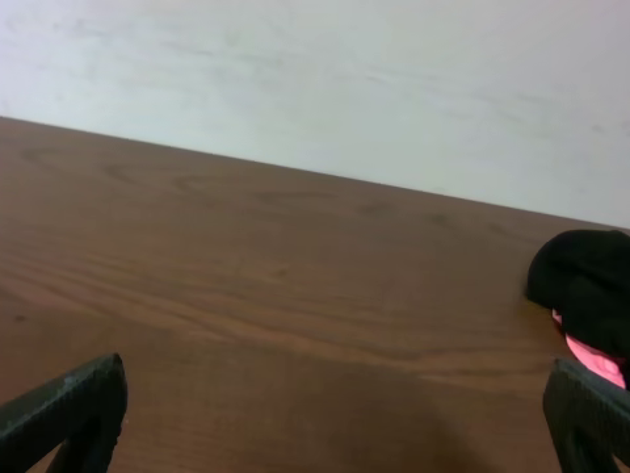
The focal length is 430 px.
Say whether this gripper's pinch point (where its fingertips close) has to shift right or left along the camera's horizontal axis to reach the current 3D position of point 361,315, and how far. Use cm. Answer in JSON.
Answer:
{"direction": "right", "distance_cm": 3.6}

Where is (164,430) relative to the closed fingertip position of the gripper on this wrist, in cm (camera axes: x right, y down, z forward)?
(-9.4, 8.2, 16.4)

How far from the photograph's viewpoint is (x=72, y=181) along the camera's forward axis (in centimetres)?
51.1

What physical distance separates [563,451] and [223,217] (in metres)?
0.43

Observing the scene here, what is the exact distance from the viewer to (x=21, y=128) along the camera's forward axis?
2.080 ft

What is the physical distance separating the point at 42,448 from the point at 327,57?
0.54 meters

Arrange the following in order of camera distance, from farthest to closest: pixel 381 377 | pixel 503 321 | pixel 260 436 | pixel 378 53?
pixel 378 53 → pixel 503 321 → pixel 381 377 → pixel 260 436

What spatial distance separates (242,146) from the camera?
627 millimetres

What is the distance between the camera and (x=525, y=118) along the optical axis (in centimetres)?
53.6

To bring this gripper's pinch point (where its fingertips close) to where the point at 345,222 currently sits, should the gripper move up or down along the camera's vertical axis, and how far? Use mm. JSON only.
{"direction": "up", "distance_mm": 51}

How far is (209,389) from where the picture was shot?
288 mm

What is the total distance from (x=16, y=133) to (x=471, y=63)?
24.74 inches

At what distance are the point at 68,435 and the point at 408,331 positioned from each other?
1.004 ft

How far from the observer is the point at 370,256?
0.45 meters

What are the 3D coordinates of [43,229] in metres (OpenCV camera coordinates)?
(-0.263, -0.007, 0.423)

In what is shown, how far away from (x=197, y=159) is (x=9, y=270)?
0.29 metres

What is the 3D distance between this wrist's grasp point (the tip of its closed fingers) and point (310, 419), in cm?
19.9

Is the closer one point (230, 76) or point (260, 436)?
point (260, 436)

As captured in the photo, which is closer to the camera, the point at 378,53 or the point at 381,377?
the point at 381,377

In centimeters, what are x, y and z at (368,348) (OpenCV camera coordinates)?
(4.2, 8.8, 33.4)

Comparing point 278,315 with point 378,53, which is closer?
point 278,315

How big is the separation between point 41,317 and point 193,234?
0.16 m

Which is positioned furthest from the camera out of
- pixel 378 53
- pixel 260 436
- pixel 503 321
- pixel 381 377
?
pixel 378 53

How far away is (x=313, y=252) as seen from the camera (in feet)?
1.45

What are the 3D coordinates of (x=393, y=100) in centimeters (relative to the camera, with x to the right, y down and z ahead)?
(10.3, -17.8, 55.4)

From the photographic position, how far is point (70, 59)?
608 millimetres

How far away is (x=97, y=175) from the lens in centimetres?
53.5
